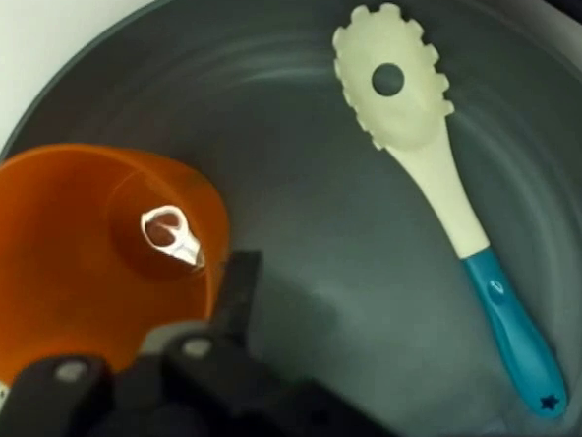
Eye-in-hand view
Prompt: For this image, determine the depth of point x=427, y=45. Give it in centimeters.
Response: Depth: 24.1 centimeters.

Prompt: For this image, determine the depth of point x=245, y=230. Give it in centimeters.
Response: Depth: 28.1 centimeters.

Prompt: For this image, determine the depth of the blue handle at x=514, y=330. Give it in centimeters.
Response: Depth: 26.1 centimeters.

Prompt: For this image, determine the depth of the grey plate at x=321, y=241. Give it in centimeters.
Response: Depth: 27.8 centimeters.

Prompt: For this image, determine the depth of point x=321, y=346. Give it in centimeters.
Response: Depth: 28.7 centimeters.

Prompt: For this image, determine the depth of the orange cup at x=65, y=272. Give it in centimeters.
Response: Depth: 25.2 centimeters.

